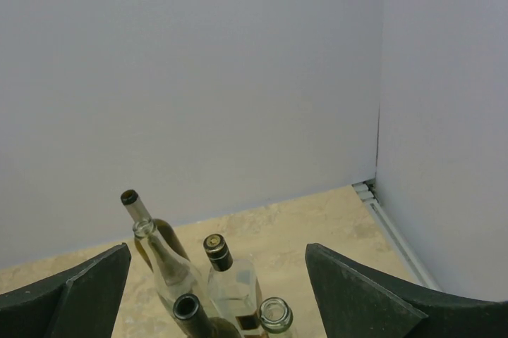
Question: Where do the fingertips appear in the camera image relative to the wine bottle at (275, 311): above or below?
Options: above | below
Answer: above

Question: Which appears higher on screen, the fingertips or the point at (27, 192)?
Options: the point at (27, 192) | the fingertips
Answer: the point at (27, 192)

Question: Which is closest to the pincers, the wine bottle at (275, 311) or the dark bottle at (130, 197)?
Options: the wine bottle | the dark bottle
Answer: the wine bottle

